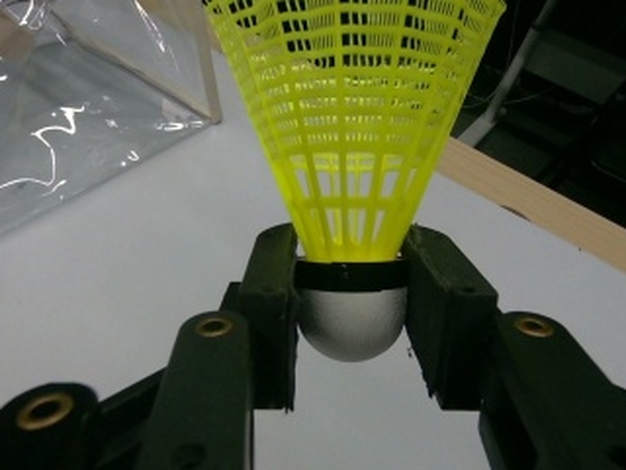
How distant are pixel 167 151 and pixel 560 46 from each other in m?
1.430

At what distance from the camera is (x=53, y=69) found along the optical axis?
395mm

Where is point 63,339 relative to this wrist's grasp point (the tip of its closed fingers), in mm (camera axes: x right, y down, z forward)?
(-149, 52, 124)

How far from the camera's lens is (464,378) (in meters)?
0.075

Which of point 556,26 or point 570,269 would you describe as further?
point 556,26

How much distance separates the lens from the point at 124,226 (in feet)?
0.963

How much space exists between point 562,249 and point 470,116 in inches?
57.11

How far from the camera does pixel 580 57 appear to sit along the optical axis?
1312 mm

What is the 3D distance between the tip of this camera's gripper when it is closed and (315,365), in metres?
0.154

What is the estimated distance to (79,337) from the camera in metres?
0.239

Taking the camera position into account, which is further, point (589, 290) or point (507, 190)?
point (507, 190)

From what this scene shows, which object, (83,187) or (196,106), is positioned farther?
(196,106)

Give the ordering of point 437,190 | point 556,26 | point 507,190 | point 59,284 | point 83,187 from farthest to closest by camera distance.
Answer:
point 556,26 > point 507,190 > point 437,190 > point 83,187 > point 59,284

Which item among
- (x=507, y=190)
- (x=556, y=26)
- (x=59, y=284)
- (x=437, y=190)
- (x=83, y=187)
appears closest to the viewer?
(x=59, y=284)

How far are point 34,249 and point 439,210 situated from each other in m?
0.294

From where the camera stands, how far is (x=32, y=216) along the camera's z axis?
0.938ft

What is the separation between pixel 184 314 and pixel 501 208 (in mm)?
271

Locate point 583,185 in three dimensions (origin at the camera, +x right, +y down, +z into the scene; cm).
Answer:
(58.8, -10.8, 91.5)

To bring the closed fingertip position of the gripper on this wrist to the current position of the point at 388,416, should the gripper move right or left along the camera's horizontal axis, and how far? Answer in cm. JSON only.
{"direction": "right", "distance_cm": 3.3}

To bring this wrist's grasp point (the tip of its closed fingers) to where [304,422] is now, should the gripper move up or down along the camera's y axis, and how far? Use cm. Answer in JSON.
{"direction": "down", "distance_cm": 9.4}

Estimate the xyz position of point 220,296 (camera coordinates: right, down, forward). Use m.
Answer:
(-0.059, 0.039, 0.269)

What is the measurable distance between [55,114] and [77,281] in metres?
0.175

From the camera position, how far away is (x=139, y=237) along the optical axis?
28.9cm

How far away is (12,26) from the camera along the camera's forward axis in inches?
11.74

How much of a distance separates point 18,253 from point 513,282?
1.107 ft

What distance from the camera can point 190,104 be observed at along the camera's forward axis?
386 mm

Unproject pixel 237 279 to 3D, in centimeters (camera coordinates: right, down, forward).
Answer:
(-4.9, 2.9, 28.0)
